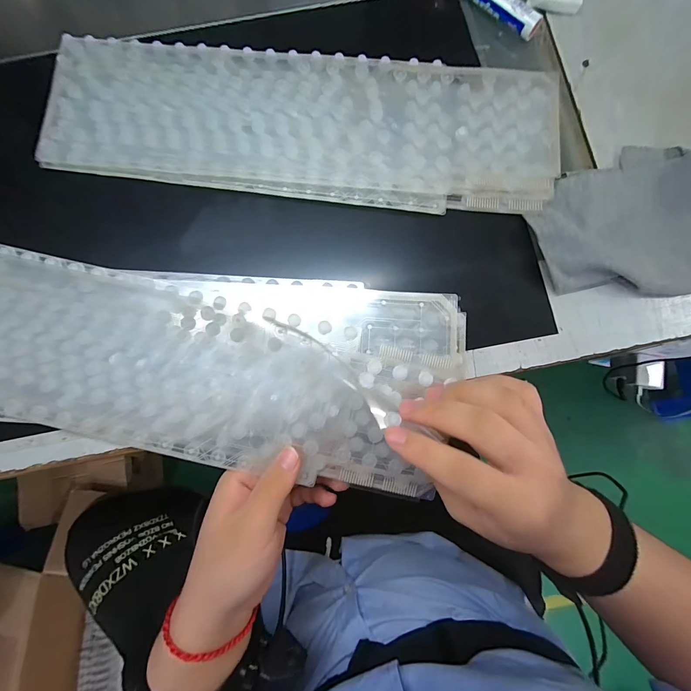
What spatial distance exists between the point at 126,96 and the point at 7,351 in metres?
0.223

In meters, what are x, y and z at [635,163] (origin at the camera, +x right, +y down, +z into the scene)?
(0.232, -0.146, 0.264)

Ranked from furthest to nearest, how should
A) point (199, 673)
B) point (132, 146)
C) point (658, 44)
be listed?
point (658, 44) > point (132, 146) > point (199, 673)

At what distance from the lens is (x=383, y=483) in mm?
234

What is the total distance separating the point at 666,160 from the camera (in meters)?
0.262

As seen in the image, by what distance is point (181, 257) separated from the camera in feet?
0.862

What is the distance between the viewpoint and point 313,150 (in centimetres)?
26.2

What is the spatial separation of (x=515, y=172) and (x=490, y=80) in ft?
0.274

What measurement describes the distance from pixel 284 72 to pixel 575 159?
0.251 meters

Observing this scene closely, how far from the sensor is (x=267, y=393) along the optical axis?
9.28 inches

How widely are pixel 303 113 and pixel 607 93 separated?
10.29 inches

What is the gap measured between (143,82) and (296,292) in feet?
0.728

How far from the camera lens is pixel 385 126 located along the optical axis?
0.264 m

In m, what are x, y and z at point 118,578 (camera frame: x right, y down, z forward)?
(-0.299, 0.307, 0.434)

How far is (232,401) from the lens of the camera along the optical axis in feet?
0.775

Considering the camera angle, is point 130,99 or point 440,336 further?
point 130,99

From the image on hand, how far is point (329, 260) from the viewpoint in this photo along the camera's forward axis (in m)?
0.280

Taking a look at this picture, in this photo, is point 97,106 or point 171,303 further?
point 97,106

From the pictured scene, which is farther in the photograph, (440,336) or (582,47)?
(582,47)

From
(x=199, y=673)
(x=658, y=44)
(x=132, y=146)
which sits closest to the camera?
(x=199, y=673)

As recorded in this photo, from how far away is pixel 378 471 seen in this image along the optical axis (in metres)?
0.234

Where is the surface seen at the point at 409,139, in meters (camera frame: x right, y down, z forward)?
(0.051, -0.164, 0.262)

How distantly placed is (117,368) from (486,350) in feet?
0.894
